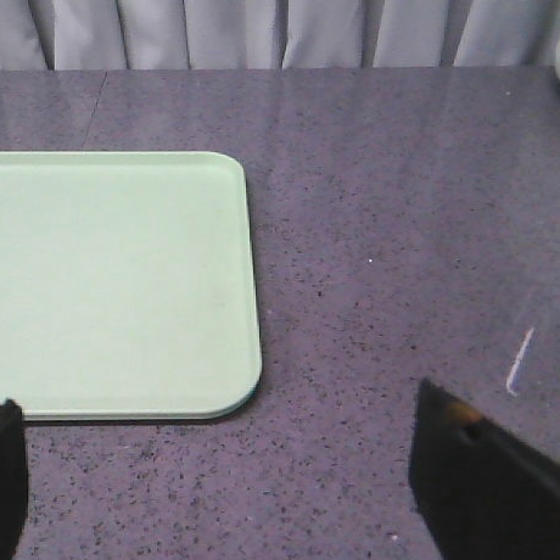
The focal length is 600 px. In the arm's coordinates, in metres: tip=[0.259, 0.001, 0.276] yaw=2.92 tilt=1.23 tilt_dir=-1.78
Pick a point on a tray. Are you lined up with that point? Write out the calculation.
Tray: pixel (76, 285)
Where the gripper would land if it went straight down: below the picture
Offset right in the picture ≈ -0.095 m
Offset up in the picture ≈ 0.232 m
Picture right, in the arm's axes = (cos(yaw), sin(yaw)) = (cos(2.92), sin(2.92)) = (-0.976, 0.220)
Picture up, in the arm's axes = (-sin(yaw), cos(yaw)) = (-0.220, -0.976)
Move = offset right × picture right + offset up × picture up = -0.095 × (-0.976, 0.220) + 0.232 × (-0.220, -0.976) = (0.042, -0.247) m
New position = tip + move = (0.259, 0.001) + (0.042, -0.247) = (0.301, -0.246) m
Length of the move = √(0.042² + (-0.247)²) = 0.251 m
Lined up (within 0.02 m)? 0.251 ≥ 0.02, so no
